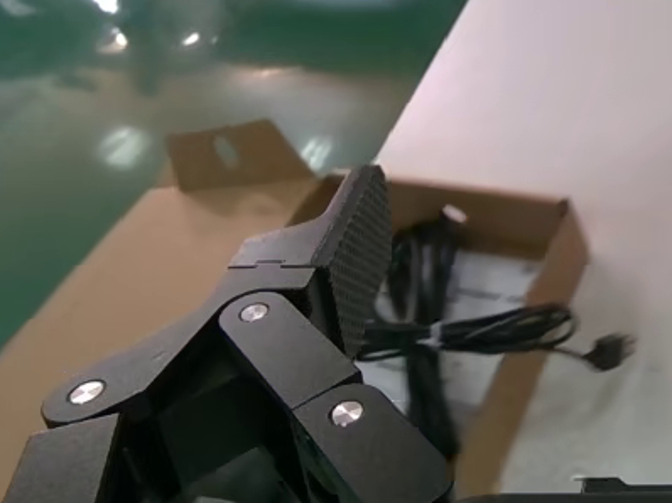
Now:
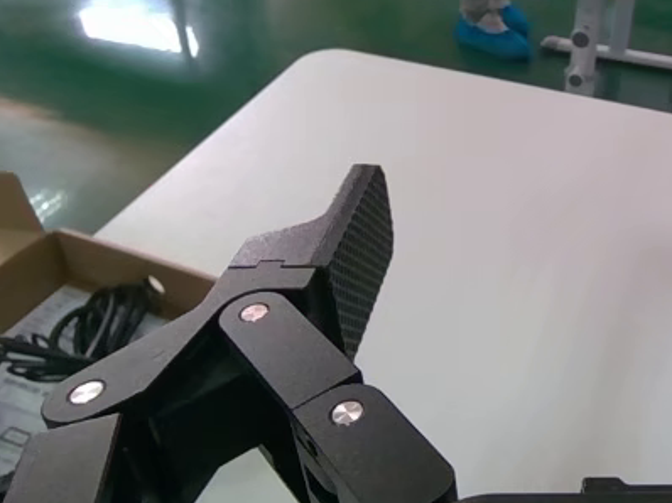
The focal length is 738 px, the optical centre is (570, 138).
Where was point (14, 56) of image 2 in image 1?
[250, 23]
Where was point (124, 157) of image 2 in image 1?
[367, 93]
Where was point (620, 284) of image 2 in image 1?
out of view
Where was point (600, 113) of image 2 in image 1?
out of view
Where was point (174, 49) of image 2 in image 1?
out of view
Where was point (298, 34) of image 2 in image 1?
out of view
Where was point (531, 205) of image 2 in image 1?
out of view
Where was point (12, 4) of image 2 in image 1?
out of view
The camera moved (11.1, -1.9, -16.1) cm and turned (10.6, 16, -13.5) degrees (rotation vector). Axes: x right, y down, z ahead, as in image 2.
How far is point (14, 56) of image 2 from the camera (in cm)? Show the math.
In image 1: (250, 23)
Lens distortion: too large to triangulate
Depth ≈ 222.1 cm
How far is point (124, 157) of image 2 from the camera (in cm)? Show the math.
In image 1: (367, 93)
Lens distortion: small
With the camera's turn undone = (367, 93) rotated by (-10.6, -16, 13.5) degrees = (124, 154)
Disparity in y = 154 − 157 = -3 px, too small to triangulate
Depth ≈ 188.5 cm
